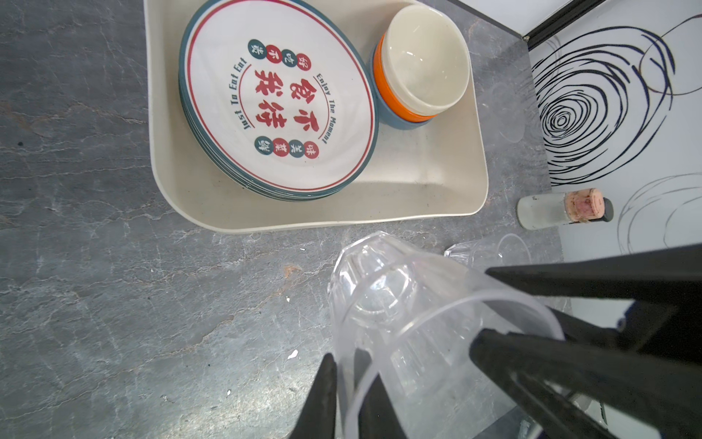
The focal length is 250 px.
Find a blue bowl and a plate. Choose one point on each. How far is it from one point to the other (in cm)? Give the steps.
Blue bowl: at (391, 119), depth ≈ 31.6 cm
Plate: at (276, 92), depth ≈ 25.9 cm
Offset across the image ≈ 13.1 cm
Depth offset = 31.6 - 25.9 = 5.7 cm
Distance = √(offset across the image² + depth offset²) = √(13.1² + 5.7²) = 14.3 cm
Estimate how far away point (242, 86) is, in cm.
24.2
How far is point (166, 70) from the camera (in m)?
0.196
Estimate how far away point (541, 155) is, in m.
0.572
